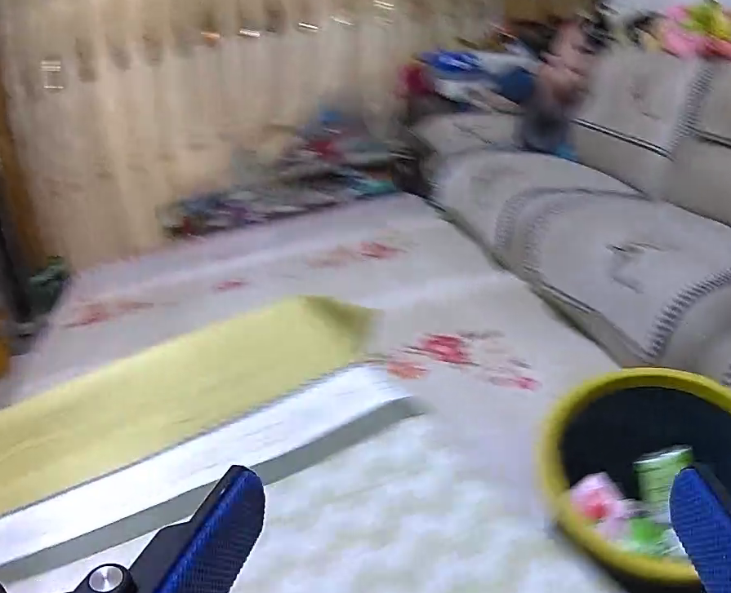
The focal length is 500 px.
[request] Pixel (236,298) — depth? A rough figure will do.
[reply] 1.74m
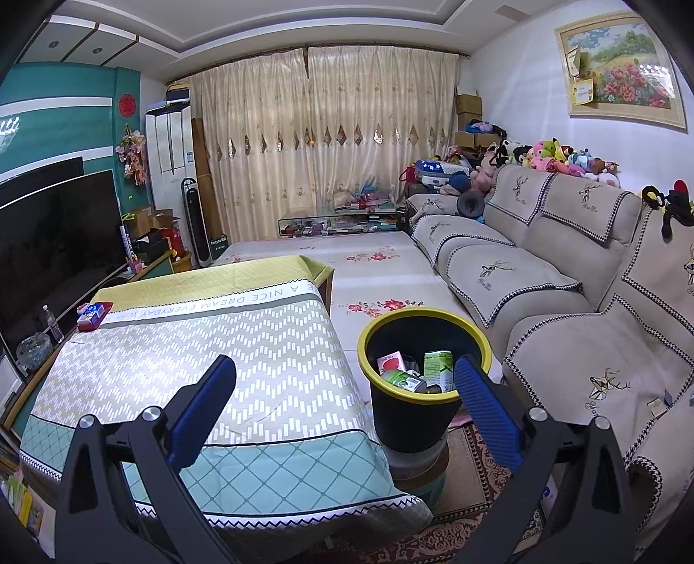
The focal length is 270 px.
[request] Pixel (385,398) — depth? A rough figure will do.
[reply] 0.39m
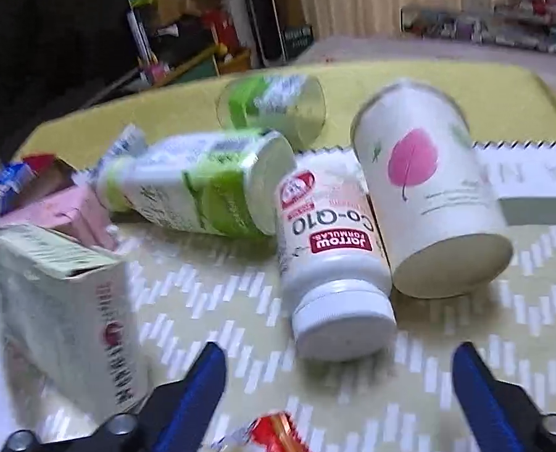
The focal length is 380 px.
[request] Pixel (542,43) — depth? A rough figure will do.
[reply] 1.60m
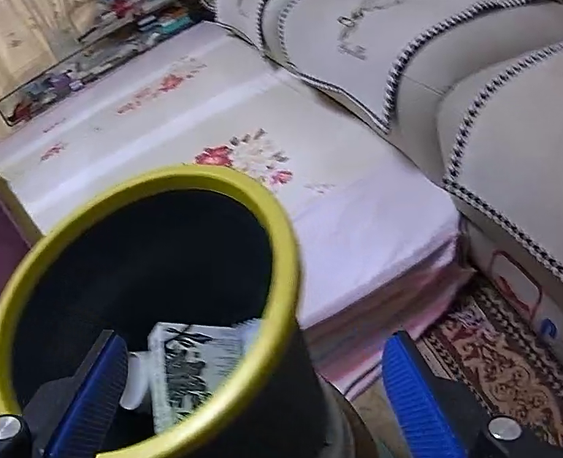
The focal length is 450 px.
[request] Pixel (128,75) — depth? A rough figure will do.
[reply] 2.02m
